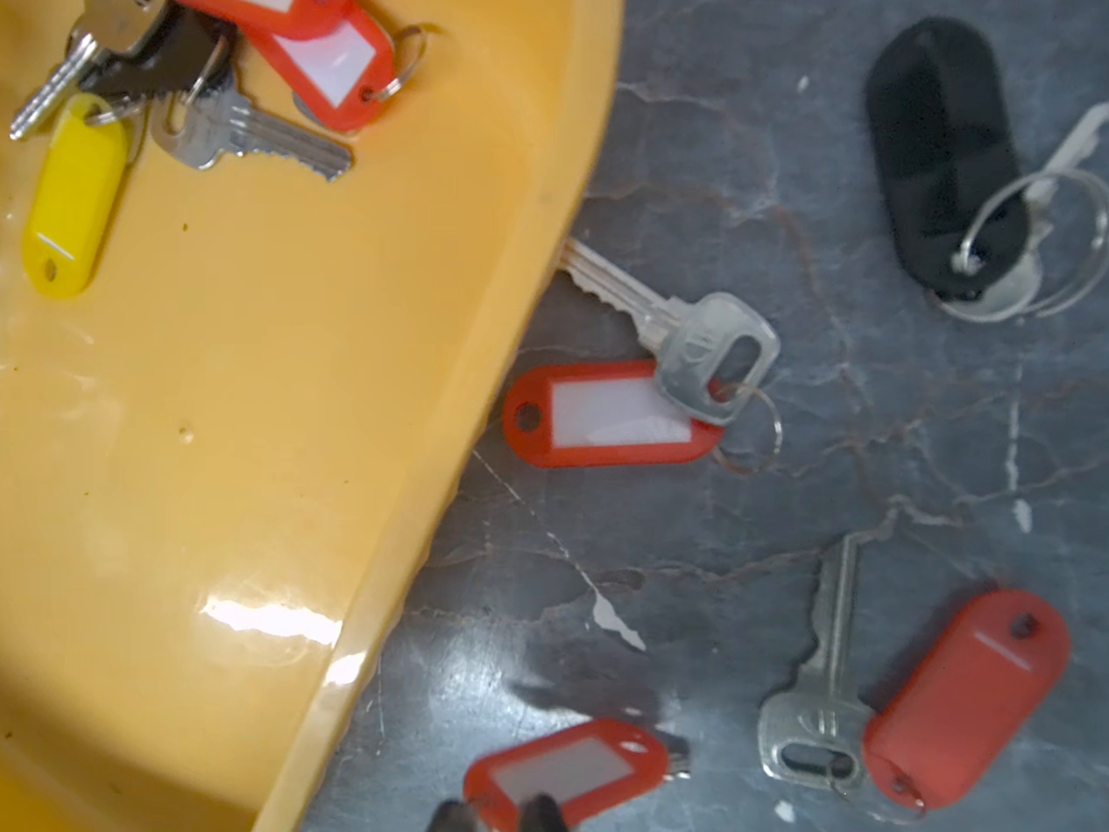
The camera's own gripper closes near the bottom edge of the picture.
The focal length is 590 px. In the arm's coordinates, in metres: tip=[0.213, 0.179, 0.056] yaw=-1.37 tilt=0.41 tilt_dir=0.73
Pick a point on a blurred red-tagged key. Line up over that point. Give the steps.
Blurred red-tagged key: at (569, 765)
Going straight down, the gripper lands at: (545, 671)
Offset right in the image ~ 0.009 m
Offset up in the image ~ -0.008 m
Image right, in the arm's axes = (cos(yaw), sin(yaw)) = (cos(-1.37), sin(-1.37)) = (0.199, -0.980)
Image up, in the arm's axes = (-sin(yaw), cos(yaw)) = (0.980, 0.199)
Move = offset right * image right + offset up * image up = 0.009 * (0.199, -0.980) + (-0.008) * (0.980, 0.199) = (-0.006, -0.010) m
Target = tip + move = (0.213, 0.179) + (-0.006, -0.010) = (0.207, 0.169) m
Distance to move = sqrt((-0.006)**2 + (-0.010)**2) = 0.012 m
Lined up already (within 0.02 m)? 0.012 < 0.02, so yes
